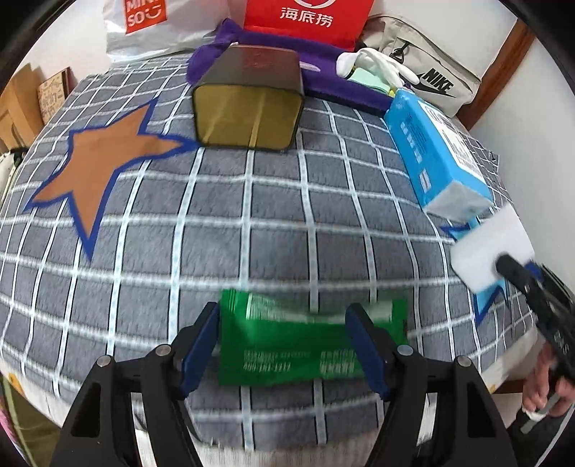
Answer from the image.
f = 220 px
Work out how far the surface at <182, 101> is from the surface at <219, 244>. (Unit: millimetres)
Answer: 177
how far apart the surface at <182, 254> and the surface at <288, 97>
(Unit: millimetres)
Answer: 124
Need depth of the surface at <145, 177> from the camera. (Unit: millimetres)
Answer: 137
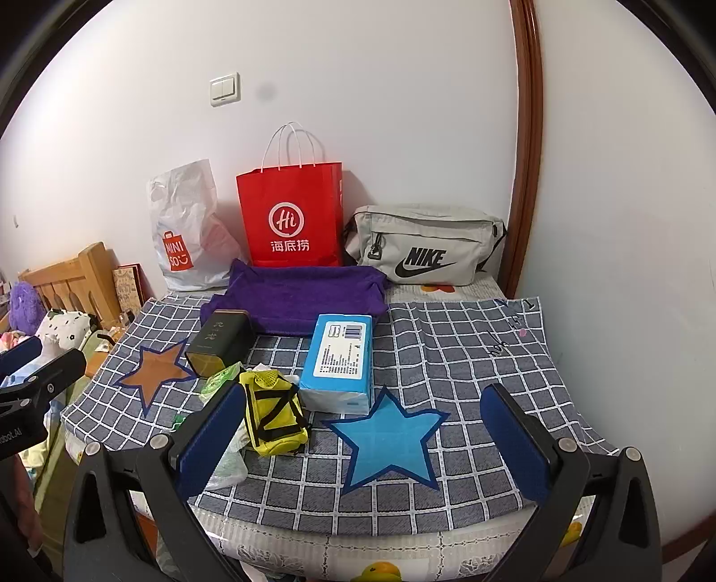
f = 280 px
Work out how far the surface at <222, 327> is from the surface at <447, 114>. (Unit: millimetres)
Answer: 699
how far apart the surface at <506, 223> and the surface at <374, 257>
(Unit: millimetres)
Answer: 422
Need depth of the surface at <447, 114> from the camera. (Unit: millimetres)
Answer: 553
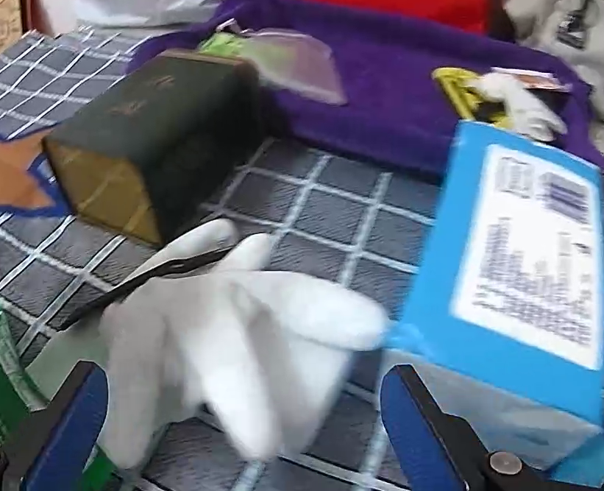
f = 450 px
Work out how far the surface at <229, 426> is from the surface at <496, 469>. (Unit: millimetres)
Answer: 86
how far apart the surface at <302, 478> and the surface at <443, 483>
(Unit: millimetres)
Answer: 102
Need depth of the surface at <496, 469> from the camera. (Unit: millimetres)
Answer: 72
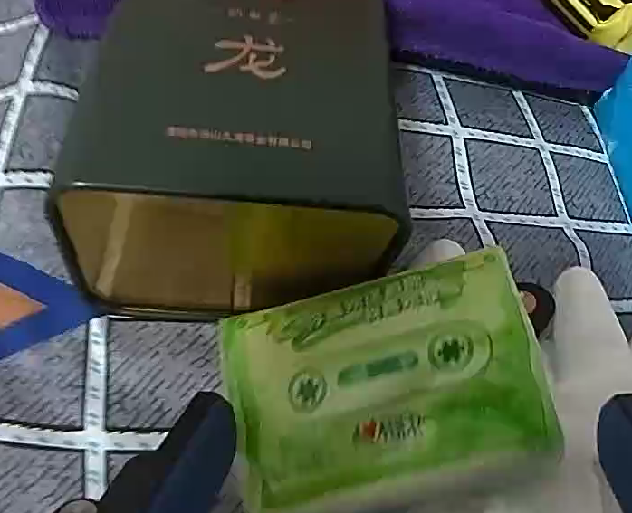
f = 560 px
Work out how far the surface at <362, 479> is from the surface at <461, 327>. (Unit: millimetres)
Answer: 39
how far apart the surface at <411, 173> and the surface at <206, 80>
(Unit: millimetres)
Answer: 102
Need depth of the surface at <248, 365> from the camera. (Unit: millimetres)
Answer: 128
